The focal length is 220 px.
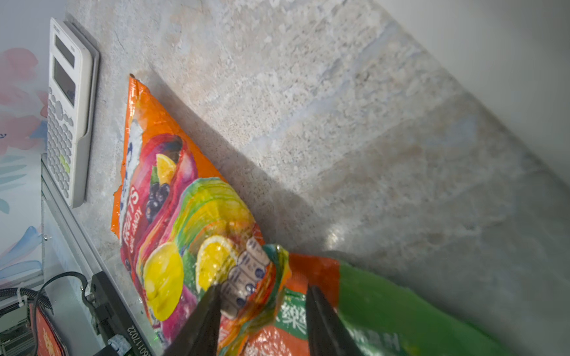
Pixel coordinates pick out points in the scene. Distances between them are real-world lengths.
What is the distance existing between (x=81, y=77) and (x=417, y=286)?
0.874 feet

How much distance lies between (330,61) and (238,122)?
0.174ft

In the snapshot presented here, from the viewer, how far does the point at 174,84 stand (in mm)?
135

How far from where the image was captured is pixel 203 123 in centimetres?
12.8

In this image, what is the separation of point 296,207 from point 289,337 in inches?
2.52

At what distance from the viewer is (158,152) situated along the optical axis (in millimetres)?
113

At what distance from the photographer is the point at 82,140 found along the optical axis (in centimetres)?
20.0

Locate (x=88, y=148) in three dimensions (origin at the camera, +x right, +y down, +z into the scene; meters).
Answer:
(-0.202, -0.029, 0.208)

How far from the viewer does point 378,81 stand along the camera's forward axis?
0.082 m

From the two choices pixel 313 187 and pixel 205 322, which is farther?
pixel 313 187

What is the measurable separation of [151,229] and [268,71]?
0.098 metres

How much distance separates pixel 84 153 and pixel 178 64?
0.166m

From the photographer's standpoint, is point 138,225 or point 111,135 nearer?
point 138,225

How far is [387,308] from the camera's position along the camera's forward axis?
87 mm

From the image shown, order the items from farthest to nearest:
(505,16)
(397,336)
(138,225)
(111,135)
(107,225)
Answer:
(107,225) → (111,135) → (138,225) → (397,336) → (505,16)

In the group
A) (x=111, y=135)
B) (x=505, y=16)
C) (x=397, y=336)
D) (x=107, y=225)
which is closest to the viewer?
(x=505, y=16)

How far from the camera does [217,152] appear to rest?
0.411 ft

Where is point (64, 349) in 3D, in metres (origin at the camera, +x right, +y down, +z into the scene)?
(-0.391, 0.284, 0.363)

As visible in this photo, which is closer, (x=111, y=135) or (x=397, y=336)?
(x=397, y=336)

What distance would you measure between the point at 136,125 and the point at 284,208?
9.9 cm

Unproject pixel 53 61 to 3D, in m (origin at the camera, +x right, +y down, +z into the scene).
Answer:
(-0.231, -0.109, 0.198)

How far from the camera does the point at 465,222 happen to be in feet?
0.251

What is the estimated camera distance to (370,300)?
0.090 m
